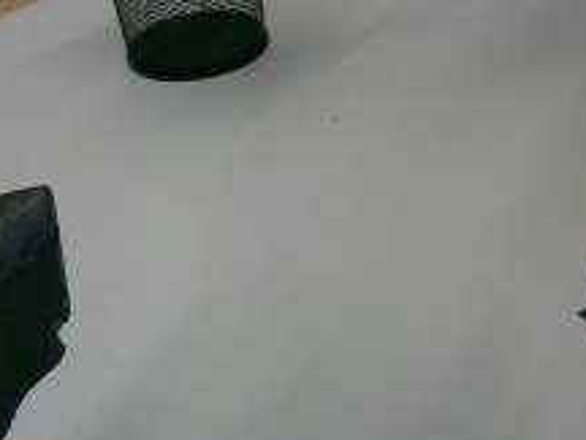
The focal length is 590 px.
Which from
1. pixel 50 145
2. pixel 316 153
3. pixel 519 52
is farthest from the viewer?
pixel 519 52

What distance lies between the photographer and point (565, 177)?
23.2cm

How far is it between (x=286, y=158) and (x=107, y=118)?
0.337ft

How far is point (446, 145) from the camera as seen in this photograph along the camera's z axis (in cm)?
25.6

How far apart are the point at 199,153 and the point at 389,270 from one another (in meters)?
0.110

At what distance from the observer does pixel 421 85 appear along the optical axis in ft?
0.975

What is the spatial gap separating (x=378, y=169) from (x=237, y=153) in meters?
0.063

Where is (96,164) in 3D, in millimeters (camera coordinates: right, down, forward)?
(-89, -25, 266)

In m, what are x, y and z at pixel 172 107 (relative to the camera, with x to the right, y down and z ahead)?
(-0.061, -0.057, 0.300)

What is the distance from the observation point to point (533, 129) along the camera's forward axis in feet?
0.854

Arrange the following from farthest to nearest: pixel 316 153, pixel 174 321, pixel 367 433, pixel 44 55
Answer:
pixel 44 55 > pixel 316 153 > pixel 174 321 > pixel 367 433

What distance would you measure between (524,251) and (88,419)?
0.150 m

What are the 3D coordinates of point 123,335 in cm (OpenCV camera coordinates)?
(-5.4, 3.7, 18.6)

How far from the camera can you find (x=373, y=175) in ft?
0.796

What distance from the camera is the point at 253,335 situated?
0.183 metres

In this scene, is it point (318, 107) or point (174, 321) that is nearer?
point (174, 321)

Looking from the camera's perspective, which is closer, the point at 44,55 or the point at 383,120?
the point at 383,120

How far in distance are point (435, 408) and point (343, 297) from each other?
1.91 inches

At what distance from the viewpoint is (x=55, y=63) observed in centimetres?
35.5

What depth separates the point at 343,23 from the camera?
1.194 ft

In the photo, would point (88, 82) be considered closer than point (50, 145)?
No

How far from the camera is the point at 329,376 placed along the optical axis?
169 mm

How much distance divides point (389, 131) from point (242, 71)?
10.0cm
